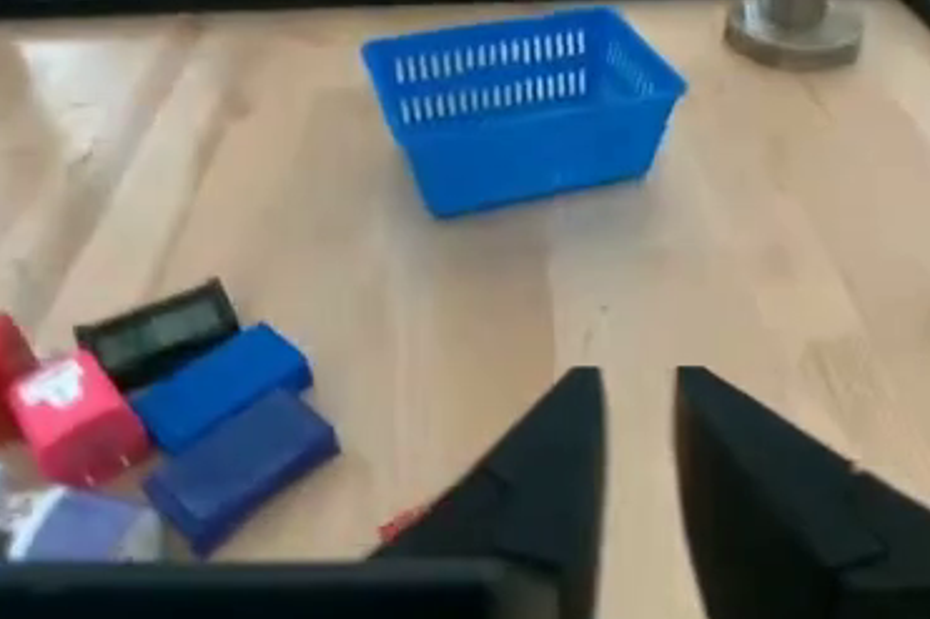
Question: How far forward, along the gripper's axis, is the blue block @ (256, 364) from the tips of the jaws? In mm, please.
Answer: Approximately 197 millimeters.

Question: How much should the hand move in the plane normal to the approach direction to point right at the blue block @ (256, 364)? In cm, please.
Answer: Left: 13.3 centimeters; down: 10.0 centimeters.

